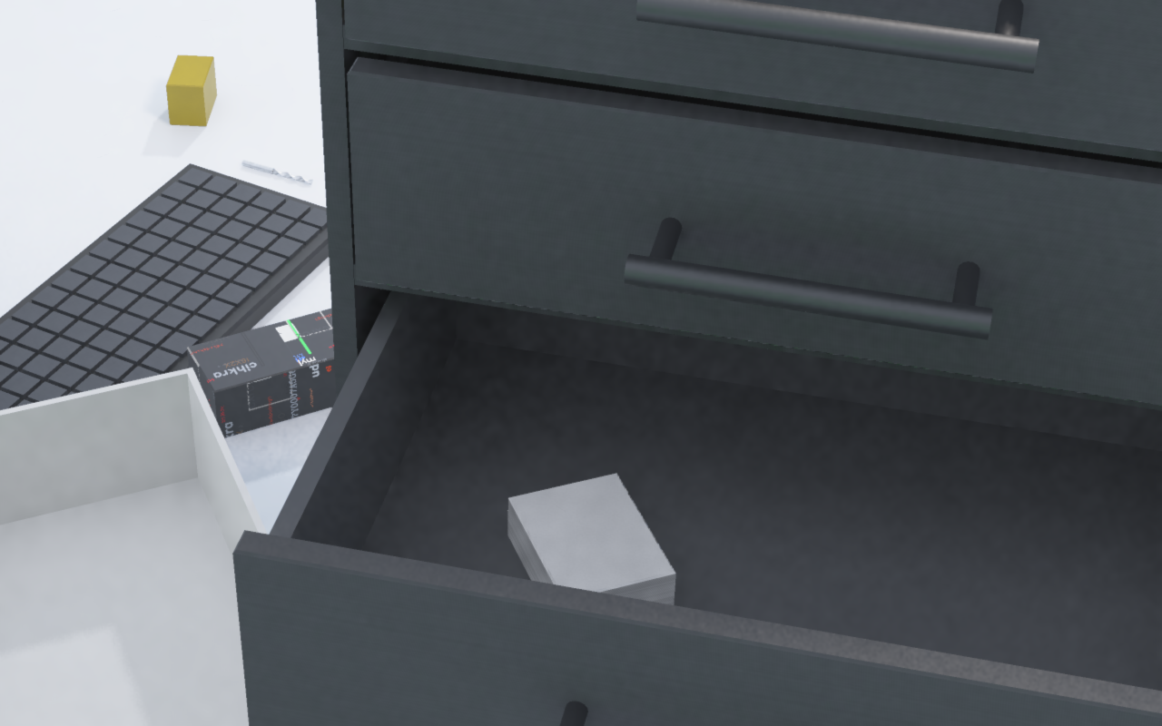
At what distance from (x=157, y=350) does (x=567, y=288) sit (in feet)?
1.792

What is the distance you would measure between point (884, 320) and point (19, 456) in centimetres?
59.4

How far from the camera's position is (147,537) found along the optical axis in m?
1.221

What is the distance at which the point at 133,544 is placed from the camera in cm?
121.7

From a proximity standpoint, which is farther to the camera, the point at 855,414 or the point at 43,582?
the point at 43,582

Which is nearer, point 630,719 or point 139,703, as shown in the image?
point 630,719

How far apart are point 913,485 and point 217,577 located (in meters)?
0.428

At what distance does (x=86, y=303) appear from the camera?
136.4 centimetres

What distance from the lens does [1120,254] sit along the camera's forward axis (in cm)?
77.9

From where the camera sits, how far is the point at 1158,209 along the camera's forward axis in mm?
765

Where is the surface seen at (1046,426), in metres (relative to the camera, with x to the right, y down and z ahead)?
(0.199, 0.027, 0.962)

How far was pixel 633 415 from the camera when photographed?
3.169ft

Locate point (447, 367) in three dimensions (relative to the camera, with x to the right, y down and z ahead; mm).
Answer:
(-59, 2, 989)

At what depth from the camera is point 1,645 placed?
115.4cm

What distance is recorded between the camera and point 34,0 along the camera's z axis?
1.690 metres

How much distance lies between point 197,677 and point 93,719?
0.056 m

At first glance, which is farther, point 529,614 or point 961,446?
point 961,446
